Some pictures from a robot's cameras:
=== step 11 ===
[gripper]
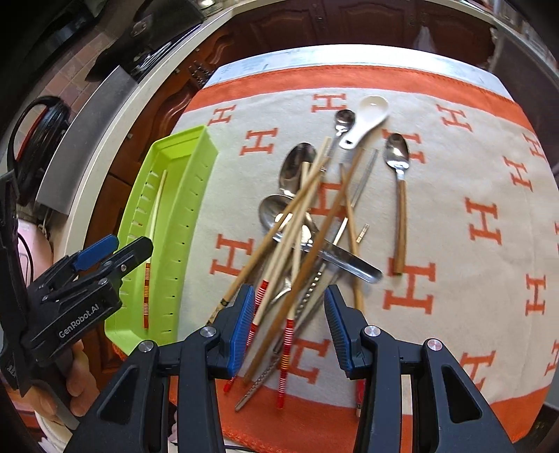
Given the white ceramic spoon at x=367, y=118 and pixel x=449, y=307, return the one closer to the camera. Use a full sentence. Looking at the white ceramic spoon at x=367, y=118 and pixel x=449, y=307, the camera sits closer to pixel x=449, y=307.
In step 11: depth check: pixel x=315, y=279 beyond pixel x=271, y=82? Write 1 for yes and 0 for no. 0
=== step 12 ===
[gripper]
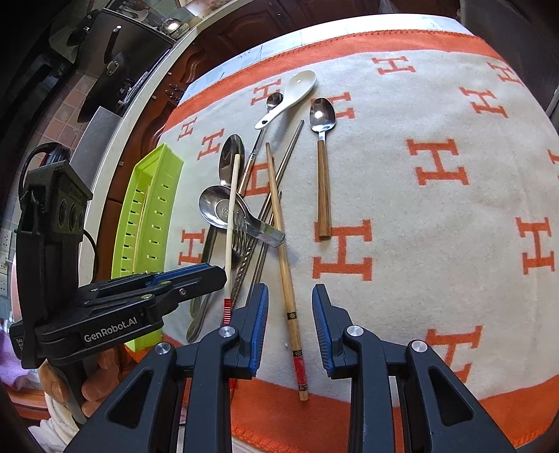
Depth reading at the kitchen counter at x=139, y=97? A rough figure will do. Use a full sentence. Seen from the camera, the kitchen counter at x=139, y=97 lies at a depth of 377 mm.
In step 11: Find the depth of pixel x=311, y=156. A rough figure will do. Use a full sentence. The distance from the camera to pixel x=311, y=156 is 197 mm.
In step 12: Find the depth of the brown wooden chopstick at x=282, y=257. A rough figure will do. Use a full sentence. The estimated depth of the brown wooden chopstick at x=282, y=257 from the camera is 172 mm.
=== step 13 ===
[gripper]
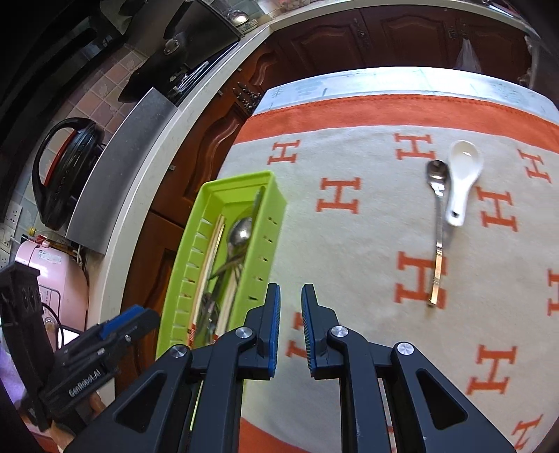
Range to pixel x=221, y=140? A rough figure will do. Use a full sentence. Pixel x=221, y=140 has a depth from the camera of 465 mm.
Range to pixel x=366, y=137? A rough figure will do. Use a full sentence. The distance from the camera to pixel x=366, y=137 is 231 mm.
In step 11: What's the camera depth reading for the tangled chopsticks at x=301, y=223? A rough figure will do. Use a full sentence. From where the picture was taken, the tangled chopsticks at x=301, y=223 are about 186 mm away.
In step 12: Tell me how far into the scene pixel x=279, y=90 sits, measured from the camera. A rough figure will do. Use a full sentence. Relative to the camera, pixel x=279, y=90 sits at a depth of 235 mm.
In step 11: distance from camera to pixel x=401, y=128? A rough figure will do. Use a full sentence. Pixel x=401, y=128 sits 202 mm from the camera.
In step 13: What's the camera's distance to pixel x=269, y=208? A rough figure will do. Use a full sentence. The photo places pixel x=269, y=208 at a depth of 213 mm.
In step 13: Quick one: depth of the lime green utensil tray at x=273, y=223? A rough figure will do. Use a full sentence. In camera coordinates, the lime green utensil tray at x=273, y=223 has a depth of 223 mm.
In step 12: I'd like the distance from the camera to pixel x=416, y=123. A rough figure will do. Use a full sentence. Pixel x=416, y=123 has a depth from the camera of 147 mm.
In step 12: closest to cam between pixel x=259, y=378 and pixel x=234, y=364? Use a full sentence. Of pixel x=234, y=364 and pixel x=259, y=378, the one nearer the lens is pixel x=234, y=364.
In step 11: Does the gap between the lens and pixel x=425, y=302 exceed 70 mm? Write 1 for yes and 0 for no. 1
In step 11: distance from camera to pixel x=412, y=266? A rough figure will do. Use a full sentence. The range from the camera to pixel x=412, y=266 is 165 mm.
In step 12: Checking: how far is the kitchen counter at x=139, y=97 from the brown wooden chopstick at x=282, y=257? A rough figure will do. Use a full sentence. Measured point to point, the kitchen counter at x=139, y=97 and the brown wooden chopstick at x=282, y=257 are 606 mm apart.
